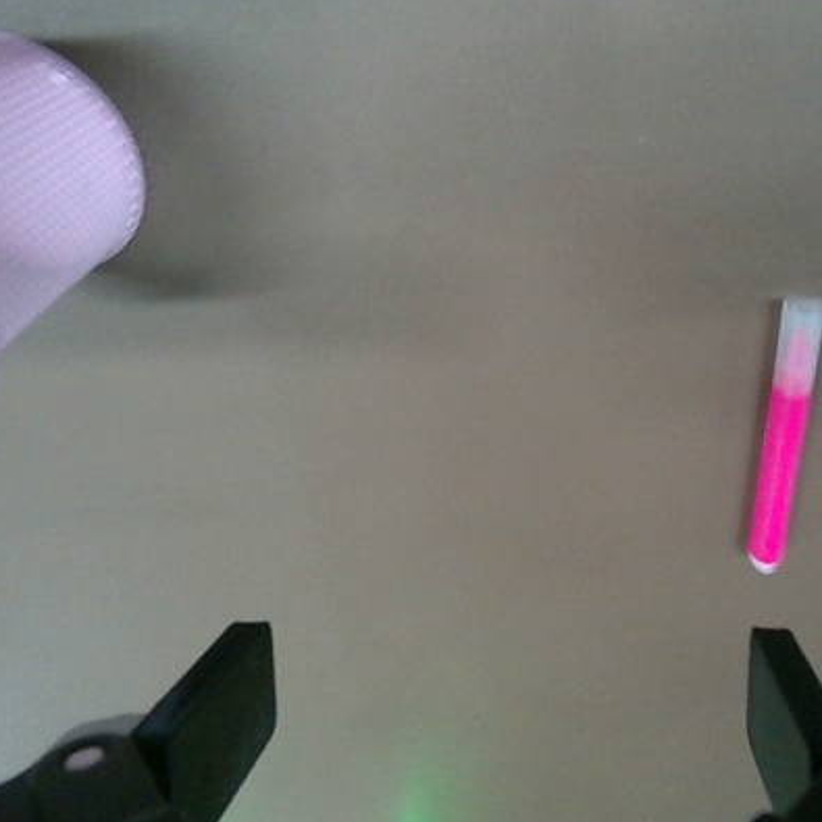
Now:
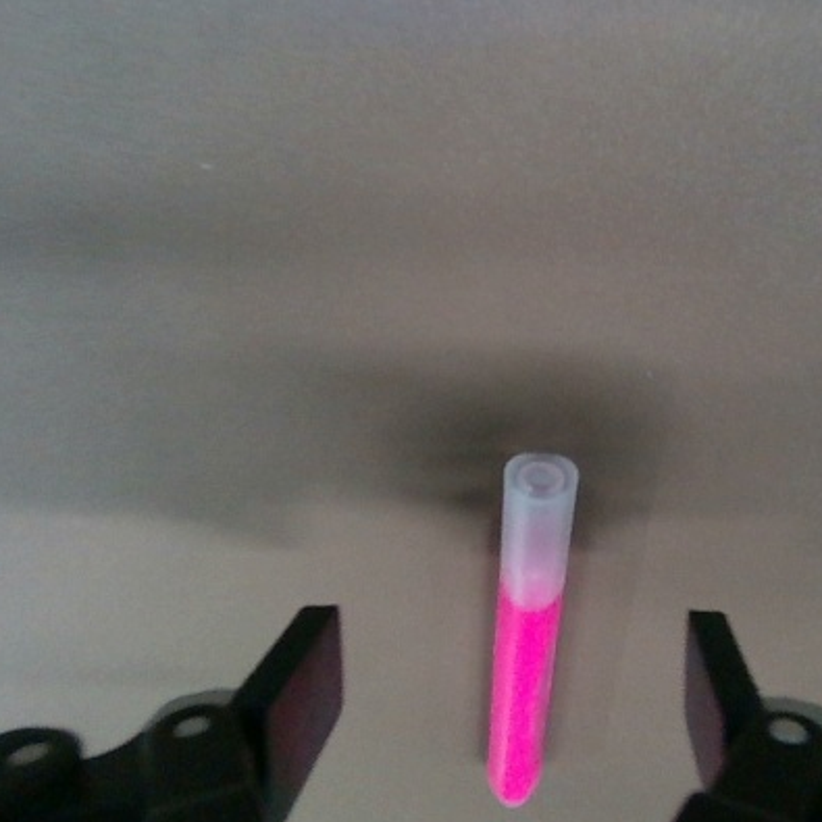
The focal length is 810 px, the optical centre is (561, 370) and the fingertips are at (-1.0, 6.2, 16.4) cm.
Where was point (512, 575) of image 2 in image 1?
[784, 373]
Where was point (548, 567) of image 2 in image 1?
[807, 365]
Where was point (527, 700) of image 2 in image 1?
[785, 473]
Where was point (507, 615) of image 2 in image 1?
[778, 403]
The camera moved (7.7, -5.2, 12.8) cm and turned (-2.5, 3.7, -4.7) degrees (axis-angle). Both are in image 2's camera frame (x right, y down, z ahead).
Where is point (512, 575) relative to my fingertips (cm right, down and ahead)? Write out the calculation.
Same point in image 1: (784, 373)
Lens distortion: small
With the camera's turn undone = (784, 373) rotated by (2.5, -3.7, 4.7) degrees = (729, 354)
Shift in y = 354 − 575 = -221 px
Pixels from centre = 354 − 370 = -16 px
Depth = (focal length × move down − pixels from centre × move ahead) ÷ shift = (810 × (-5.2) − (-16) × 12.8) ÷ (-221) = (-4212 − (-204.8)) ÷ (-221) = -4007.2 ÷ (-221) = 18.1 cm
Right of the camera = (x − centre x) × depth ÷ focal length = (512 − 561) × 18.1 ÷ 810 = -1.1 cm
Down from the camera = (y − centre y) × depth ÷ focal length = (575 − 370) × 18.1 ÷ 810 = 4.6 cm
Offset = (right, down, depth) − fingertips = (-1.1, 4.6, 18.1) − (-1.0, 6.2, 16.4) = (-0.1, -1.6, 1.7) cm
Between the fingers? no
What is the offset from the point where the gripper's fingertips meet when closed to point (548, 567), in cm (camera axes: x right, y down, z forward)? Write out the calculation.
Same point in image 1: (807, 365)
Lens distortion: small
With the camera's turn undone = (807, 365) rotated by (2.5, -3.7, 4.7) degrees = (752, 348)
Shift in y = 348 − 567 = -219 px
Pixels from centre = 348 − 370 = -22 px
Depth = (focal length × move down − pixels from centre × move ahead) ÷ shift = (810 × (-5.2) − (-22) × 12.8) ÷ (-219) = (-4212 − (-281.6)) ÷ (-219) = -3930.4 ÷ (-219) = 17.9 cm
Right of the camera = (x − centre x) × depth ÷ focal length = (548 − 561) × 17.9 ÷ 810 = -0.3 cm
Down from the camera = (y − centre y) × depth ÷ focal length = (567 − 370) × 17.9 ÷ 810 = 4.4 cm
Offset = (right, down, depth) − fingertips = (-0.3, 4.4, 17.9) − (-1.0, 6.2, 16.4) = (0.7, -1.8, 1.5) cm
Between the fingers? no
